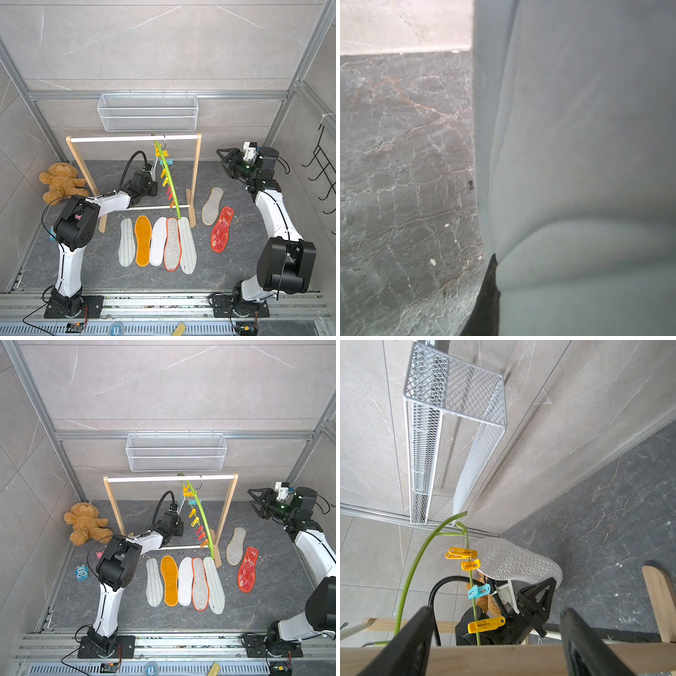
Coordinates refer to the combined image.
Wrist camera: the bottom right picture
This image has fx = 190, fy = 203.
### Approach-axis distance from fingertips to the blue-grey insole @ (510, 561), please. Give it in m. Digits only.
0.242

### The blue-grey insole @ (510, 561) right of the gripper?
Yes.

